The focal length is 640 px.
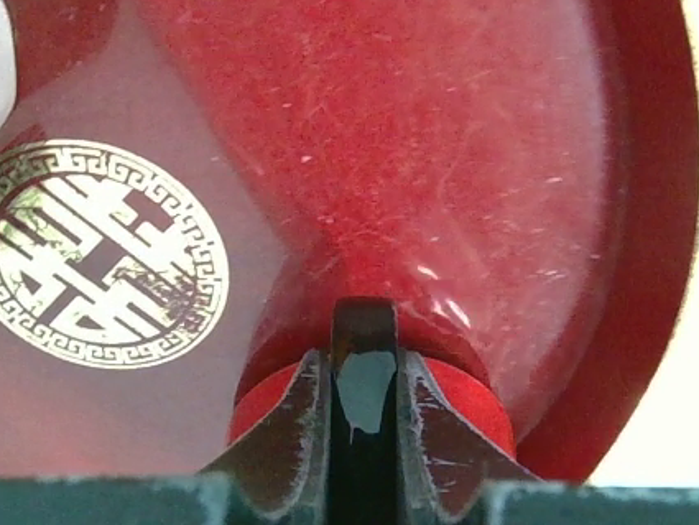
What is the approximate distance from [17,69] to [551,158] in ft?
0.416

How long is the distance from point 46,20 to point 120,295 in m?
0.072

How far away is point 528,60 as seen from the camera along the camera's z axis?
146mm

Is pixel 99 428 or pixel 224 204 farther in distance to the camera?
pixel 99 428

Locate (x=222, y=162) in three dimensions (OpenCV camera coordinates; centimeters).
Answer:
(-3.1, -2.5, 16.0)

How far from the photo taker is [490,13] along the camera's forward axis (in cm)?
14.2

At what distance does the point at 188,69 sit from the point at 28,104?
39 mm

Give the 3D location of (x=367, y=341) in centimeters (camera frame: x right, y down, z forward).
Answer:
(0.4, 1.6, 12.9)

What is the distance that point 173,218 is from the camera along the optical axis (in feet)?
0.551

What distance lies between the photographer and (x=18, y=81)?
0.151 meters

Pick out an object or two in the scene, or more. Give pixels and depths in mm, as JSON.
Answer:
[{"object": "plate", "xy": [504, 134], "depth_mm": 155}]

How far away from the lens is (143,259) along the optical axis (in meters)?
0.174

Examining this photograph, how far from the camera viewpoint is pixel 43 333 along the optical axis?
0.613 ft

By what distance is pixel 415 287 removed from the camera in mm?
177

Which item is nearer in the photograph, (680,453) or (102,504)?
(102,504)

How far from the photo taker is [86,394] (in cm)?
19.9

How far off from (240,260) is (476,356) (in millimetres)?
74

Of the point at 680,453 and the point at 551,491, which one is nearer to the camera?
the point at 551,491
